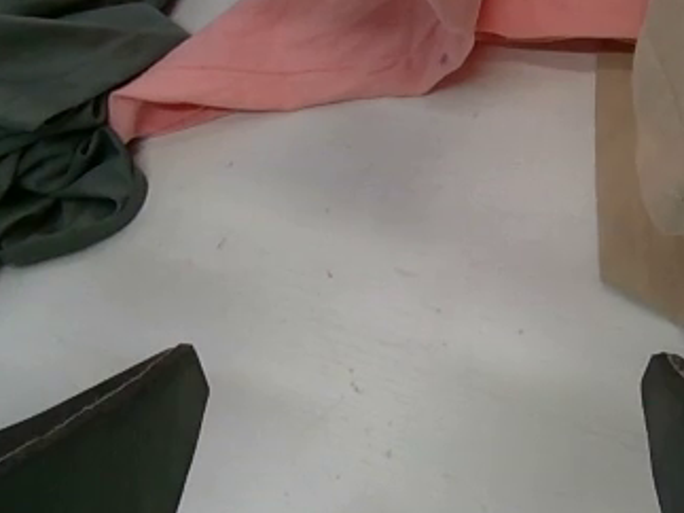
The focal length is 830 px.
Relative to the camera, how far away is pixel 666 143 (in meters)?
0.185

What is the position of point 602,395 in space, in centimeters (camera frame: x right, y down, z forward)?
(9.8, 5.2, 30.2)

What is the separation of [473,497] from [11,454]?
0.236m

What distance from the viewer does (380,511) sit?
12.77 inches

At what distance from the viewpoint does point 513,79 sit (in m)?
0.381

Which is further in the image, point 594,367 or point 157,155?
point 157,155

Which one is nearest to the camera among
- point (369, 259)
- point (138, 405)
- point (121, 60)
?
point (138, 405)

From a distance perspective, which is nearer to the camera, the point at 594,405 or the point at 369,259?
the point at 594,405

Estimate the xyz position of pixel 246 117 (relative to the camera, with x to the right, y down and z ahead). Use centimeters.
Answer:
(-4.8, -7.2, 44.8)

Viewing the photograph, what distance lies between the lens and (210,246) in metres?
0.423

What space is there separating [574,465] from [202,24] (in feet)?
1.097

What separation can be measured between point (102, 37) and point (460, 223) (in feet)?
0.739

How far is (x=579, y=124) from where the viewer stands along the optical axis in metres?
0.355

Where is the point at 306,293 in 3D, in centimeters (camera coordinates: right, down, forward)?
(-1.5, 1.7, 38.5)

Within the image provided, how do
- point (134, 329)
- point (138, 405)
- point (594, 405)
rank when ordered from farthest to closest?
point (134, 329)
point (594, 405)
point (138, 405)

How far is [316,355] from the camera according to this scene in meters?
0.368

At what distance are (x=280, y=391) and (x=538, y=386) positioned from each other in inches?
4.57

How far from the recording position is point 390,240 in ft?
1.230

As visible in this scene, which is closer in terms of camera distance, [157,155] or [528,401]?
[528,401]

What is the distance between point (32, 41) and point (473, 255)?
25.3cm

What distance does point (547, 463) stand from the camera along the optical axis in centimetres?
30.1

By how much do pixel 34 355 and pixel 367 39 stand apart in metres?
0.233

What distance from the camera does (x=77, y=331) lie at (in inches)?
17.29
